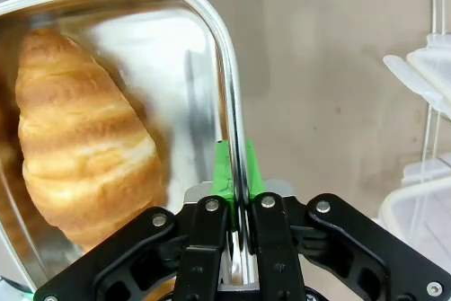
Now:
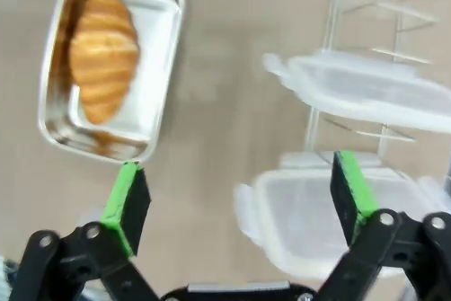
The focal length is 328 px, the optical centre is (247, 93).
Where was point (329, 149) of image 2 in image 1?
[448, 150]
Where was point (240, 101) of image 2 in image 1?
[347, 111]
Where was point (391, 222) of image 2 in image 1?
on the gripper
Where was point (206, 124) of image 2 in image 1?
[309, 144]
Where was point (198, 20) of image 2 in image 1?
[282, 19]
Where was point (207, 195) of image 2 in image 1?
hidden
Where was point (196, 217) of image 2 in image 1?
hidden
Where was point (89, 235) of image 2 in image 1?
on the gripper
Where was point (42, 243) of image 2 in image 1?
on the gripper
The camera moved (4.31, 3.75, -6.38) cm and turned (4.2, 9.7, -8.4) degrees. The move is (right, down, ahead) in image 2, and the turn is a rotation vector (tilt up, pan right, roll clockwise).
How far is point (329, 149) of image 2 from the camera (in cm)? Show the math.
Same point in image 1: (448, 150)
Lens distortion: too large to triangulate
Depth by eye ≈ 36.2 cm
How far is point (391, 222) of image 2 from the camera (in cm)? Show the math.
Same point in image 1: it moves with the camera, so can't triangulate
Depth by eye ≈ 8.8 cm
